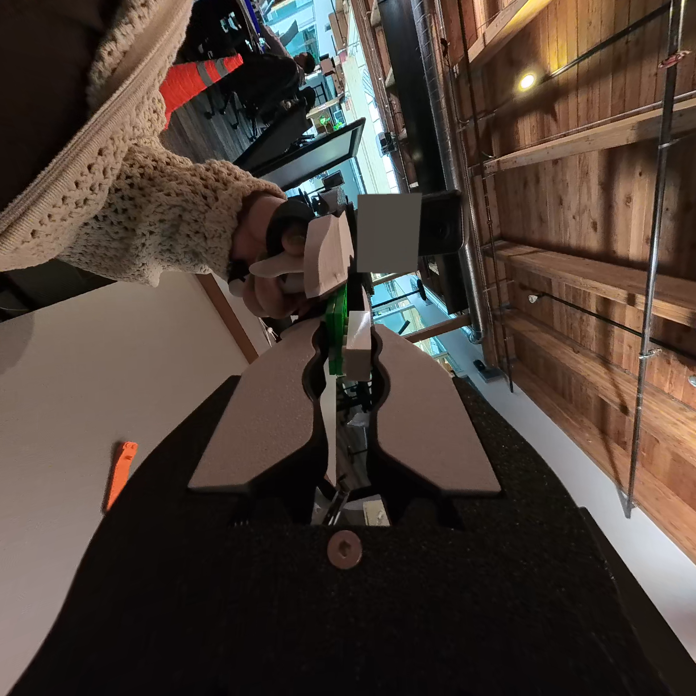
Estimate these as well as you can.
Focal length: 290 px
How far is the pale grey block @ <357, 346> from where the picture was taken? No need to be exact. 11 cm.
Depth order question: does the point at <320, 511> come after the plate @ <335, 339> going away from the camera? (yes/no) Yes.
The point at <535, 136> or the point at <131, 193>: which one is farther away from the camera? The point at <535, 136>.
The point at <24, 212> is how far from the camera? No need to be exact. 14 cm.
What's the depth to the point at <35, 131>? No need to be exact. 14 cm.
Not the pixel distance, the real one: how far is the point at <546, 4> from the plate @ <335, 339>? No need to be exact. 443 cm.
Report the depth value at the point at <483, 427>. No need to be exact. 8 cm.
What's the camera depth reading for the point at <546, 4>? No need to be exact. 267 cm.
